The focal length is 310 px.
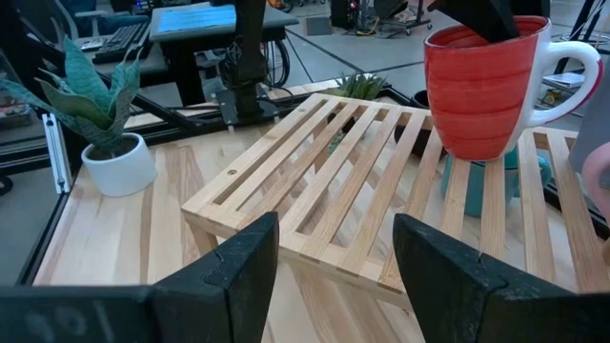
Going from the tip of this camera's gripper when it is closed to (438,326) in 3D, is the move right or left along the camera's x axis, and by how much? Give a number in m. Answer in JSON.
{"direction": "right", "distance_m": 0.022}

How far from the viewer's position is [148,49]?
46.77 inches

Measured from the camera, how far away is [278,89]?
2.975 feet

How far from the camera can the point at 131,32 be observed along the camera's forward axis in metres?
1.37

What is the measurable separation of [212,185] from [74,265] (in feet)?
1.09

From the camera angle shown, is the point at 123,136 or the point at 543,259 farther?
the point at 123,136

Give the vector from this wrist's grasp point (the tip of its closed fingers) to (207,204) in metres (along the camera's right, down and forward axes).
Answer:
(-0.099, 0.010, 0.161)

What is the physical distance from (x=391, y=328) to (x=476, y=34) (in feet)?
1.03

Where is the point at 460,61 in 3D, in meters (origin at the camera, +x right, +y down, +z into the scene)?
(0.116, -0.084, 0.233)

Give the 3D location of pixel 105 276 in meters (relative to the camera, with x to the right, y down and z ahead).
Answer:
(-0.290, 0.149, 0.436)

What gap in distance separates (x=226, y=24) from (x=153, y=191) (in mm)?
723

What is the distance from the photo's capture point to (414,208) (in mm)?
252

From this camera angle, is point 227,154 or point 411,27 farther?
point 411,27

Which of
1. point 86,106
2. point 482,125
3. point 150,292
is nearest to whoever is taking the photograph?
point 150,292

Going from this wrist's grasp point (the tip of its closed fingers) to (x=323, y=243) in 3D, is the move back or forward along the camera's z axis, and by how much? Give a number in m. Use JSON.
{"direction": "forward", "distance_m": 0.117}

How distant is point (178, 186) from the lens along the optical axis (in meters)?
0.59

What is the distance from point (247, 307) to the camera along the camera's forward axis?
72 mm

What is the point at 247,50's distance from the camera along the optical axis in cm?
61.8

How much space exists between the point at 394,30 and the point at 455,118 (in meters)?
5.87

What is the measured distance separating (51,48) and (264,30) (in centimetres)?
69.6

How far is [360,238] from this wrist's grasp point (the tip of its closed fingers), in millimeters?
126

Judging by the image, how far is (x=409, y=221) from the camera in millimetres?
96

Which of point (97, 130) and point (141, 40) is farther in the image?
point (141, 40)

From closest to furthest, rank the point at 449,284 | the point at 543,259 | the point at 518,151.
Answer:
1. the point at 449,284
2. the point at 543,259
3. the point at 518,151

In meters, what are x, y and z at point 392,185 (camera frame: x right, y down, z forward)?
(0.075, 0.012, 0.277)

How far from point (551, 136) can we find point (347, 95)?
40.4 centimetres

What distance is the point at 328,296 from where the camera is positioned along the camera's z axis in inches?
15.41
